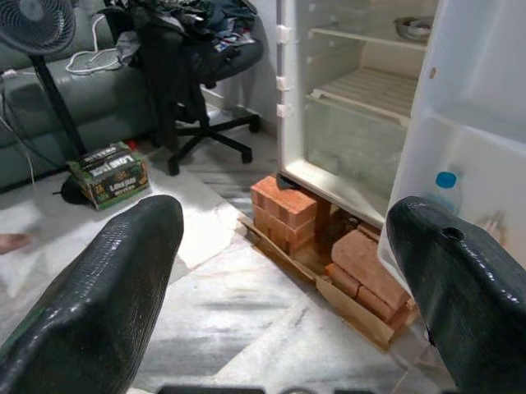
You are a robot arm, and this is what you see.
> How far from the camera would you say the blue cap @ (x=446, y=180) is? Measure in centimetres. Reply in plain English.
The blue cap @ (x=446, y=180) lies at roughly 52.5 centimetres from the camera.
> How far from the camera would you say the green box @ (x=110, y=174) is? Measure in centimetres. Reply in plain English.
The green box @ (x=110, y=174) lies at roughly 120.9 centimetres from the camera.
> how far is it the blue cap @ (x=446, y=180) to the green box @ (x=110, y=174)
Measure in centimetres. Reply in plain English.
Measured in 3D, the distance from the blue cap @ (x=446, y=180) to the green box @ (x=110, y=174) is 108.8 centimetres.
